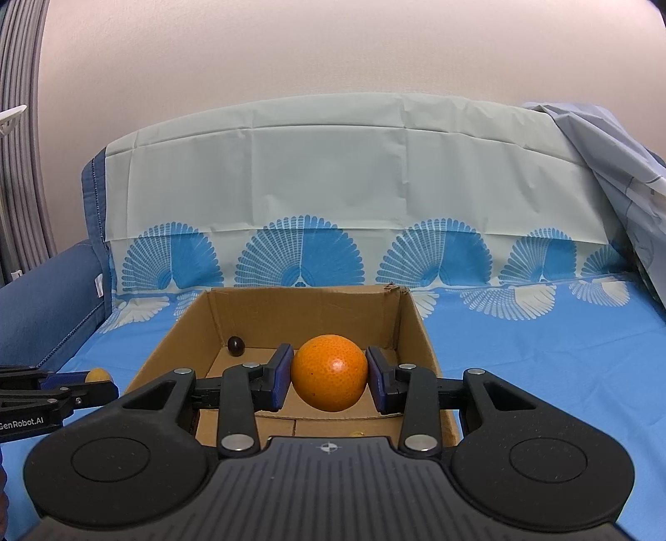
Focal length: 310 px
1. Which is at a greater distance from the camera, point (252, 302) or point (401, 89)?
point (401, 89)
2. Which is at a greater distance from the camera, point (443, 121) or point (212, 521)?
point (443, 121)
3. How far does point (118, 323) lie from the point of view of this shot? Roughly is fine.
0.59 metres
